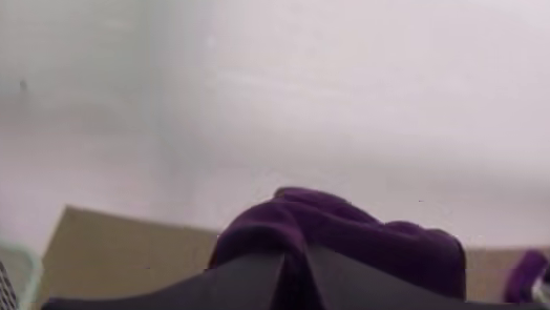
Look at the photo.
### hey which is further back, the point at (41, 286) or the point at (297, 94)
point at (297, 94)

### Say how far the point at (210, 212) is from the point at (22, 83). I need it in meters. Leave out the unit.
0.491

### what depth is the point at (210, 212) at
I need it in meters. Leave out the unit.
0.777

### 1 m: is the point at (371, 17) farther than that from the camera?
nope

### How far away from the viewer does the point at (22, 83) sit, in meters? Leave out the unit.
0.587

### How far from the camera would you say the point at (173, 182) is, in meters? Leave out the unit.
0.728

